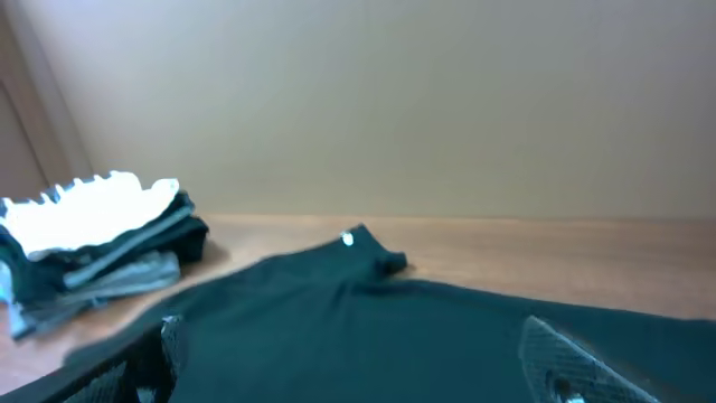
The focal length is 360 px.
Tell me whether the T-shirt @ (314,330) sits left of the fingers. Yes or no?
Yes.

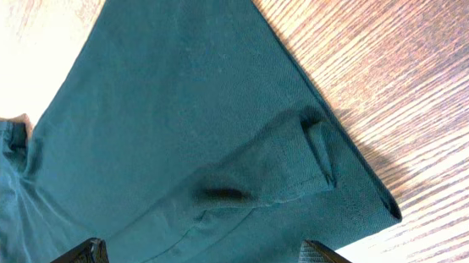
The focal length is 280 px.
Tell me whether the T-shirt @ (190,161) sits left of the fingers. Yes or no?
Yes.

